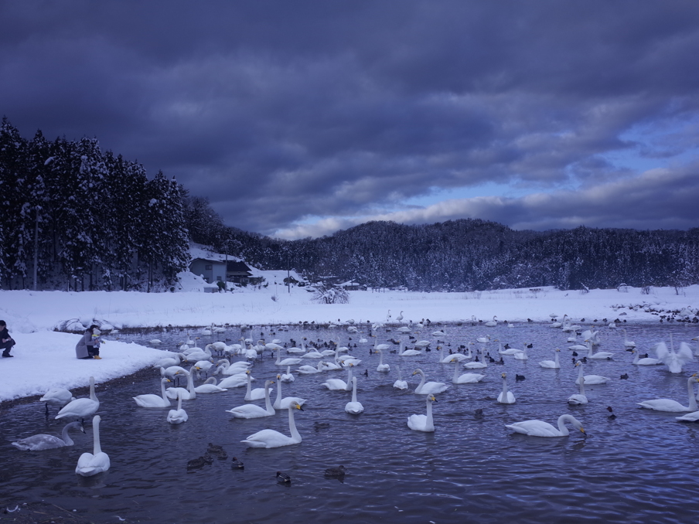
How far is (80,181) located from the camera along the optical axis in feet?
179

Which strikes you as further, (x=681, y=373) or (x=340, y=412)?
(x=681, y=373)

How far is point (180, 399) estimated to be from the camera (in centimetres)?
1229

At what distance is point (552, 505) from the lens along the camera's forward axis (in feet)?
23.7

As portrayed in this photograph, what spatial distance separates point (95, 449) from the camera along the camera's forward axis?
893cm

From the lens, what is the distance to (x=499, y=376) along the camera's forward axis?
57.2ft

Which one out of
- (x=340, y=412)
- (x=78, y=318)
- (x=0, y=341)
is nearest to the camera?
(x=340, y=412)

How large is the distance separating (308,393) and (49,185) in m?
54.2

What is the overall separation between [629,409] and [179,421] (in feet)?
38.5

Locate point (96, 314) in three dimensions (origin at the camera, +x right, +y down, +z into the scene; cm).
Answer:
(-2212, 463, 4115)

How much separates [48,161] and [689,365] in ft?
205

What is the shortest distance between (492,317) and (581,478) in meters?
33.7

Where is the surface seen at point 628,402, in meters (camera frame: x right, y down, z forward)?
(7.88, 3.97, 13.53)

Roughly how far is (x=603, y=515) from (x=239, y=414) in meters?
8.48

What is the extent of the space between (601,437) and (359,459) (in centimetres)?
541

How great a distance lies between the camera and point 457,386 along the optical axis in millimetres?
15782

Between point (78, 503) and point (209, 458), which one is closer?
point (78, 503)

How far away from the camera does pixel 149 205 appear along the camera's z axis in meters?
62.4

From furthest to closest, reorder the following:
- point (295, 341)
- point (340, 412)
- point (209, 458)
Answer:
1. point (295, 341)
2. point (340, 412)
3. point (209, 458)

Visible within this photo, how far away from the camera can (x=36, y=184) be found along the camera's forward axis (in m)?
53.1

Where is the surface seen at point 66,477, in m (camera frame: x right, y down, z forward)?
(-5.10, 3.87, 8.46)

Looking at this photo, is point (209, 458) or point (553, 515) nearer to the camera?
point (553, 515)

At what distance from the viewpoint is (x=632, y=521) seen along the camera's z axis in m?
6.75
